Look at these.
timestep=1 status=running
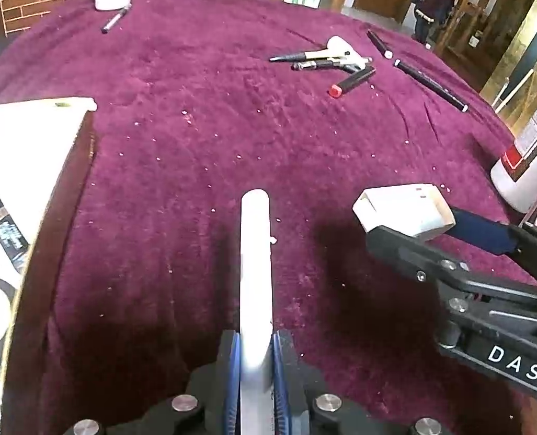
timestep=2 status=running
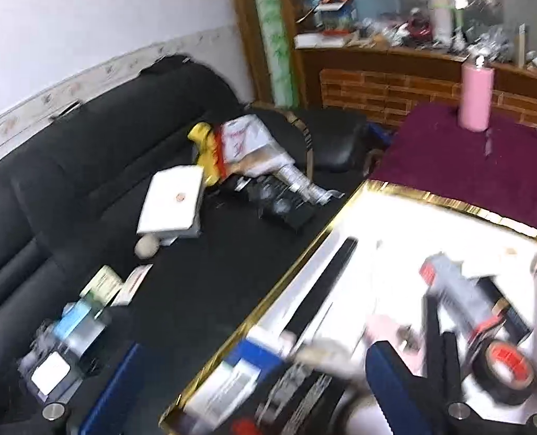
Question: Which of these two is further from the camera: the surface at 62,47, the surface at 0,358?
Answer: the surface at 62,47

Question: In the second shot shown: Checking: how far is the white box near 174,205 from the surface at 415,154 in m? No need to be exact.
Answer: 0.69 metres

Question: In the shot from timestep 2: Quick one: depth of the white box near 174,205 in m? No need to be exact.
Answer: 0.93 metres

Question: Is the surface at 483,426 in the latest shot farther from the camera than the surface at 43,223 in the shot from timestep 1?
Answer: no

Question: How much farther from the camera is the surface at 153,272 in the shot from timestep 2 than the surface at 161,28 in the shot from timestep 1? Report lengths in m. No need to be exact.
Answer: 0.46 metres

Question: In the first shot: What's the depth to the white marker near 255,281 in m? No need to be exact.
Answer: 0.13 metres

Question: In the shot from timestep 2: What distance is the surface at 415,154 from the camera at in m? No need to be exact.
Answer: 0.49 metres

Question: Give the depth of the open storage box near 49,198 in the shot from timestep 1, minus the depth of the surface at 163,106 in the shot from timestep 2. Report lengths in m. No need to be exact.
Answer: -0.96 metres

